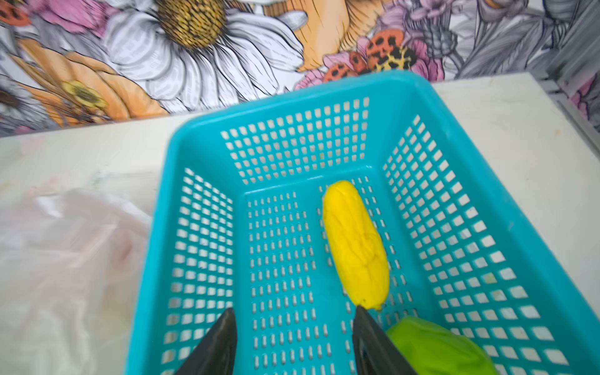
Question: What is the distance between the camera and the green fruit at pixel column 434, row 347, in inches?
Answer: 5.7 in

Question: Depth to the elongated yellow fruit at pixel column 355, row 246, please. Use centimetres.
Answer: 19.6 cm

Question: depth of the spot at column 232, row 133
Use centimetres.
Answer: 24.6 cm

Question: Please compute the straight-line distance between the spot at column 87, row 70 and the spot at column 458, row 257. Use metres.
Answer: 0.592 m

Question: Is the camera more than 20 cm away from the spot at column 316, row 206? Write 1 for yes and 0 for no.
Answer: 1

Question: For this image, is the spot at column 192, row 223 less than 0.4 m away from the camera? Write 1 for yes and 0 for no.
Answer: 1

